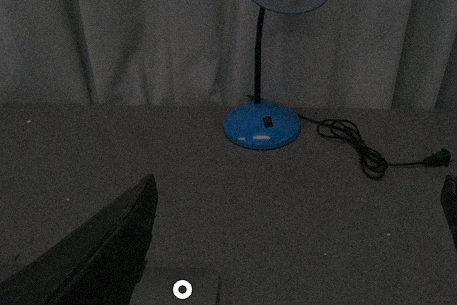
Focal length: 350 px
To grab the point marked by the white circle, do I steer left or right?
Left.
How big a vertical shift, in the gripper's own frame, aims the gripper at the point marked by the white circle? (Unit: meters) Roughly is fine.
0.27 m down.
